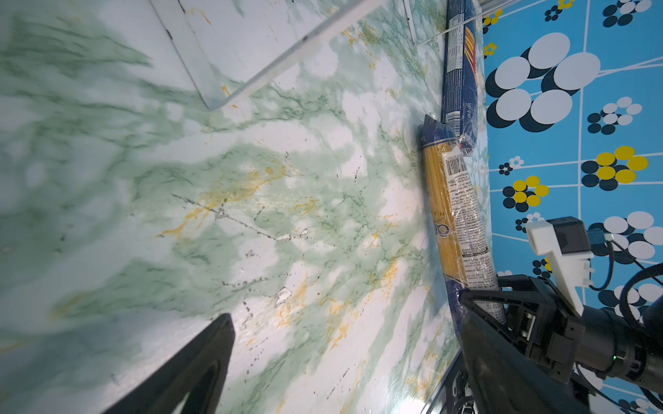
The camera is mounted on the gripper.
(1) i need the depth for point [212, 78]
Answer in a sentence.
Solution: Seen from the camera, point [212, 78] lies at a depth of 12.6 centimeters.
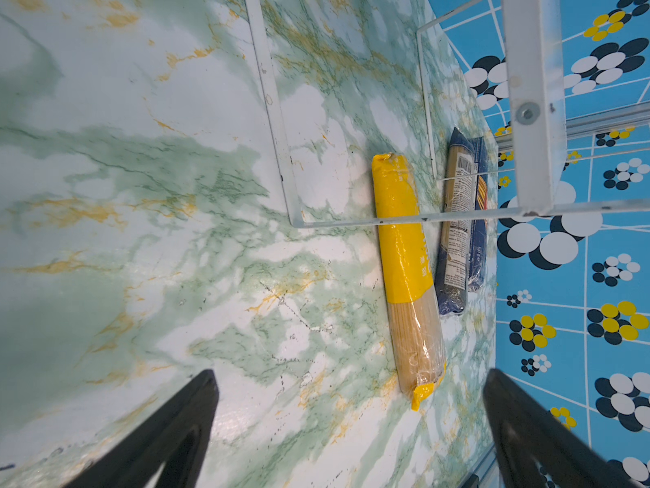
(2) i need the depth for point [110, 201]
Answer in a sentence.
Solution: Seen from the camera, point [110, 201] lies at a depth of 14.0 centimeters.
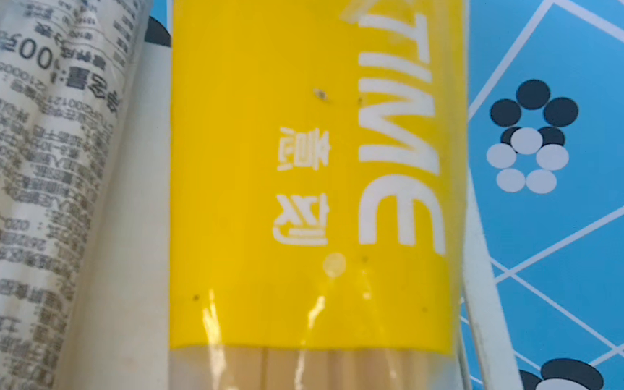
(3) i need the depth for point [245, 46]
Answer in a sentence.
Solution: Seen from the camera, point [245, 46] lies at a depth of 8.7 centimeters.
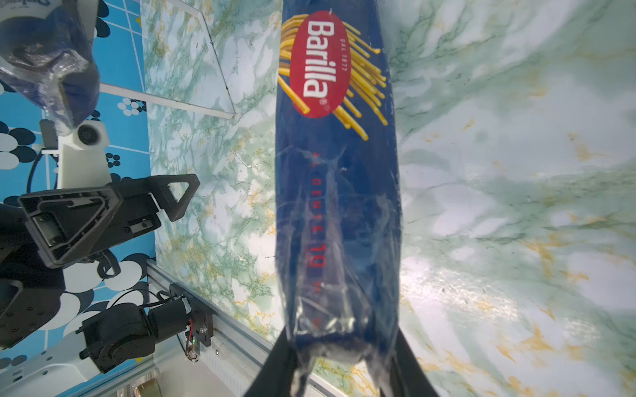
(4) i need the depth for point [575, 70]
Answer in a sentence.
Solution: Seen from the camera, point [575, 70] lies at a depth of 12.7 centimeters.
